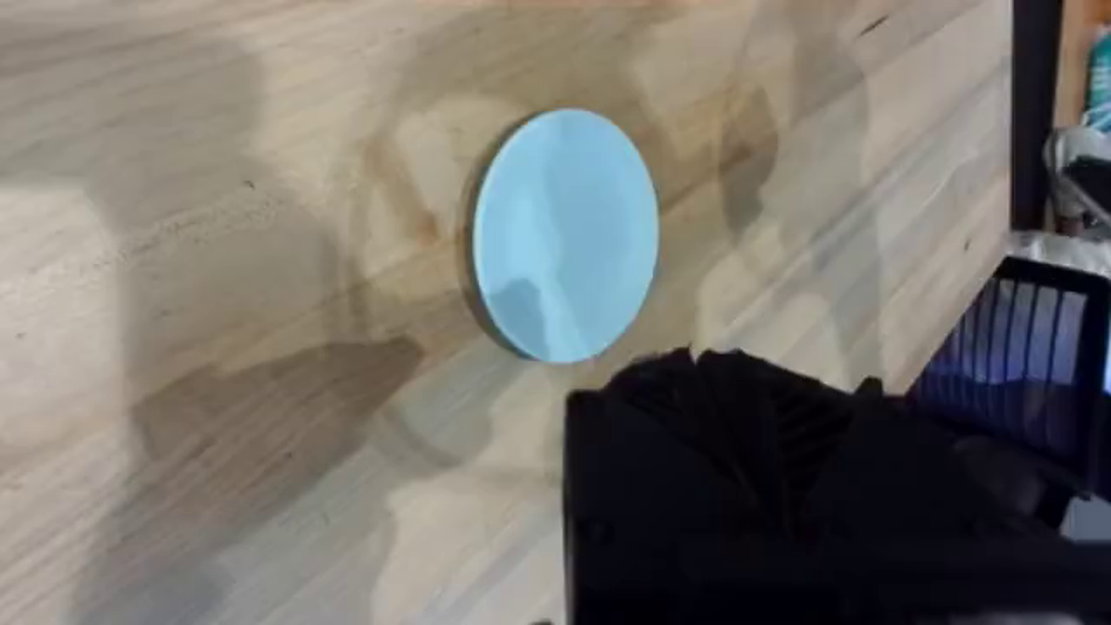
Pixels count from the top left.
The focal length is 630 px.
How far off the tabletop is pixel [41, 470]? 0 mm.
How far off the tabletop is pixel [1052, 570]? 209 mm.
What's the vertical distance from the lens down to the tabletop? 223 mm.
